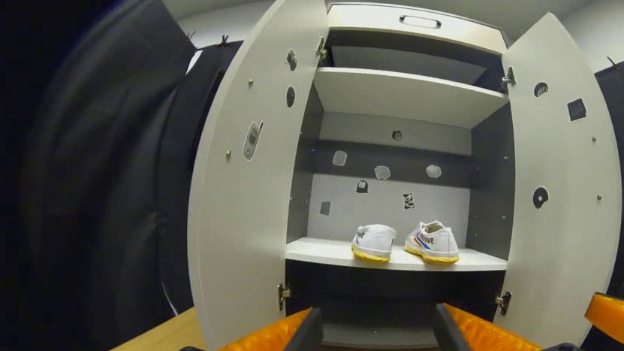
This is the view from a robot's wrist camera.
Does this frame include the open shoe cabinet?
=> yes
